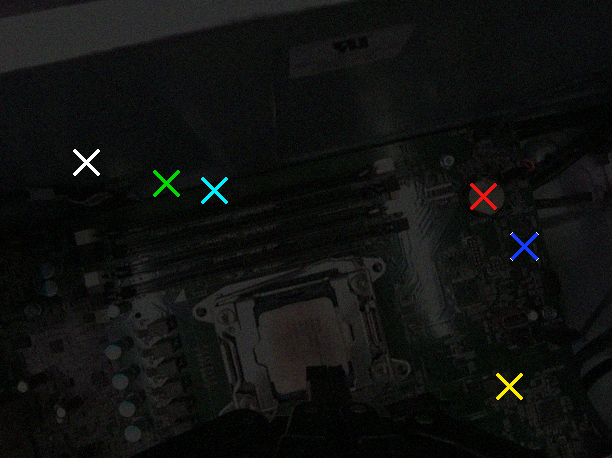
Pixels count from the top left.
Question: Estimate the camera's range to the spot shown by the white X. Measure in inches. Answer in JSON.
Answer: {"value_in": 5.0}

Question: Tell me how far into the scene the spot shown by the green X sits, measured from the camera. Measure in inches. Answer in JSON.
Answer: {"value_in": 7.1}

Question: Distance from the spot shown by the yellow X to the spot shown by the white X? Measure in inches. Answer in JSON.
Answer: {"value_in": 9.0}

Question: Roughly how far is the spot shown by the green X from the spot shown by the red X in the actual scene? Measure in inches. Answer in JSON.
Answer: {"value_in": 6.4}

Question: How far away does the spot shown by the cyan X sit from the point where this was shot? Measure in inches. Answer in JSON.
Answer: {"value_in": 7.9}

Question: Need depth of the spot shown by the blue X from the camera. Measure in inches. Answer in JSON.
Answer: {"value_in": 8.2}

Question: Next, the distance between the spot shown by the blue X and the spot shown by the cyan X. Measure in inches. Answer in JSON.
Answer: {"value_in": 6.8}

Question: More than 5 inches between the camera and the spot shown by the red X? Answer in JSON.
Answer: {"value": true}

